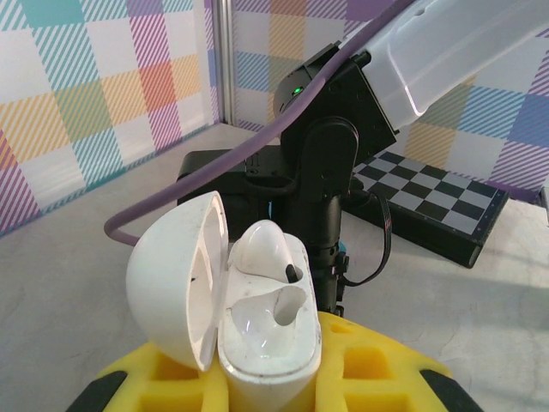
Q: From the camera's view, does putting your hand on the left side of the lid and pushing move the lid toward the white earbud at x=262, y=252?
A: yes
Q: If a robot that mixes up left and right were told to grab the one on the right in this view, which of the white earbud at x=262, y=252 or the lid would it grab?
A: the lid
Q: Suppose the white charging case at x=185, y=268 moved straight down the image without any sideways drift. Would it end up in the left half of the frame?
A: yes
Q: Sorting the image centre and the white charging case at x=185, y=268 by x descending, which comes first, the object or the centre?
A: the centre
